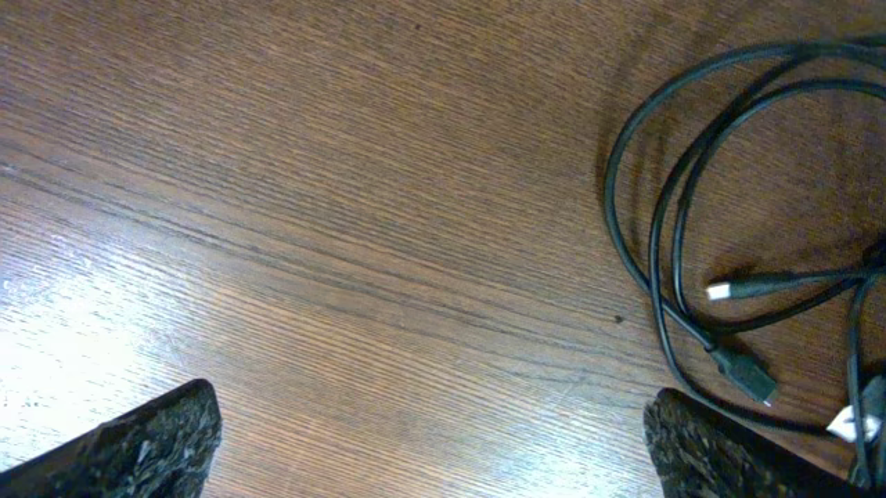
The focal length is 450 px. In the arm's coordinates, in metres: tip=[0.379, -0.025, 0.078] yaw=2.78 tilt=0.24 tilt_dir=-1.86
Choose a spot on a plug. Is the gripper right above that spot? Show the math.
Plug: pixel (739, 367)
Going straight down, the gripper lands at: (445, 289)
Gap right in the picture ≈ 0.122 m
Gap up in the picture ≈ -0.032 m
Picture right, in the arm's axes = (cos(yaw), sin(yaw)) = (cos(2.78), sin(2.78)) = (-0.935, 0.354)
Picture up, in the arm's axes = (-sin(yaw), cos(yaw)) = (-0.354, -0.935)
Move = gap right × picture right + gap up × picture up = 0.122 × (-0.935, 0.354) + (-0.032) × (-0.354, -0.935) = (-0.103, 0.073) m
Goal = tip + move = (0.379, -0.025) + (-0.103, 0.073) = (0.276, 0.048) m
Length of the move = √((-0.103)² + 0.073²) = 0.126 m
Lined up (within 0.02 m)? 0.126 ≥ 0.02, so no
